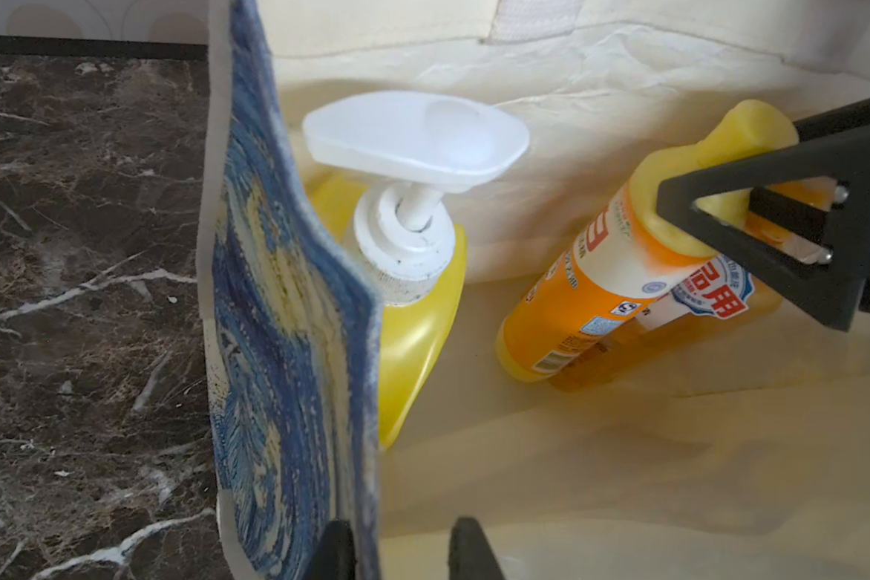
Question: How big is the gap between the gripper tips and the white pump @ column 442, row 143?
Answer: 81 millimetres.

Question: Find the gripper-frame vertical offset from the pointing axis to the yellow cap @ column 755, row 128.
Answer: Up: 44 millimetres.

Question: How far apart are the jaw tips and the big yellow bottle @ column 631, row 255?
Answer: 189 millimetres.

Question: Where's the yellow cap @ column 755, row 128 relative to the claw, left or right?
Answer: Right.

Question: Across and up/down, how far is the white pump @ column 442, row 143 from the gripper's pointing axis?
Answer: Right: 10 millimetres / up: 58 millimetres.

